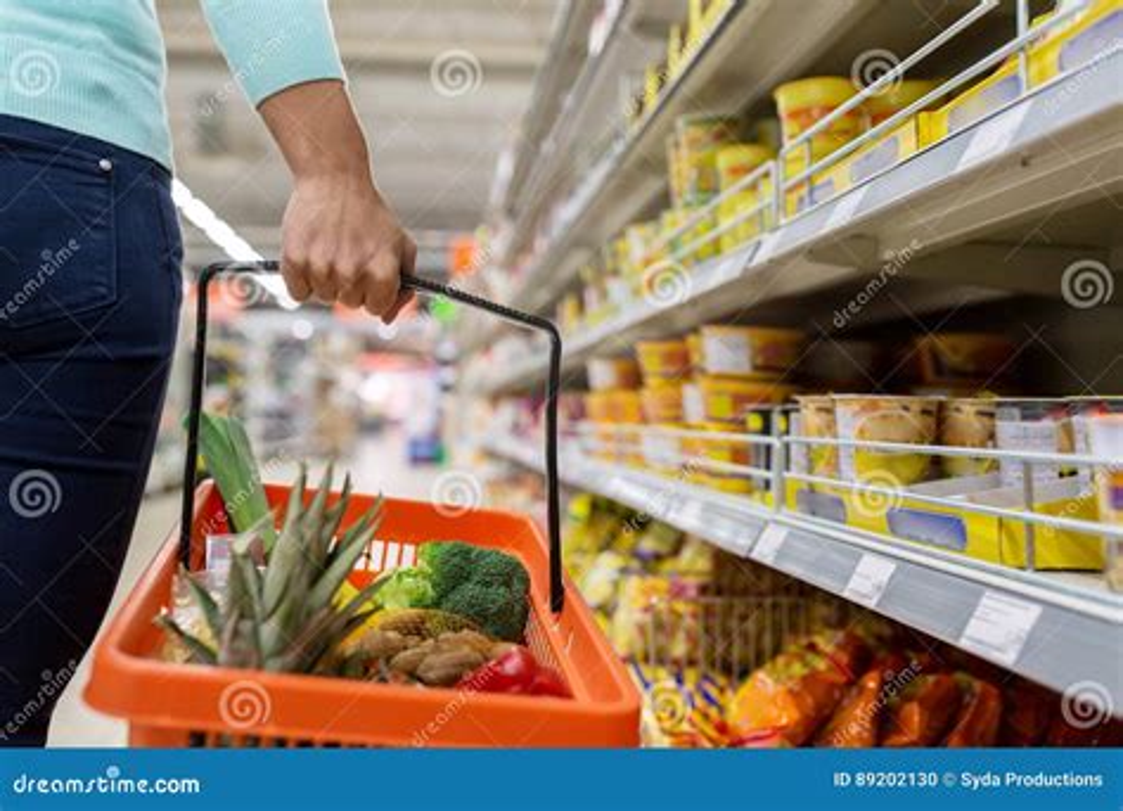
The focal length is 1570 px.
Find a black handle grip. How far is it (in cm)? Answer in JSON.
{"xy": [422, 288], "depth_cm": 110.1}
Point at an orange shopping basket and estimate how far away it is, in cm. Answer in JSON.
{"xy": [361, 703], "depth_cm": 91.4}
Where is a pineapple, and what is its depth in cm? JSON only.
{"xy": [287, 594], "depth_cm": 100.6}
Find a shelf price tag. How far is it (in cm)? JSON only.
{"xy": [1000, 627], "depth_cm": 110.0}
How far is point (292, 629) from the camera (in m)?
1.00
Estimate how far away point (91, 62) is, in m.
1.23
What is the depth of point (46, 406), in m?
1.19
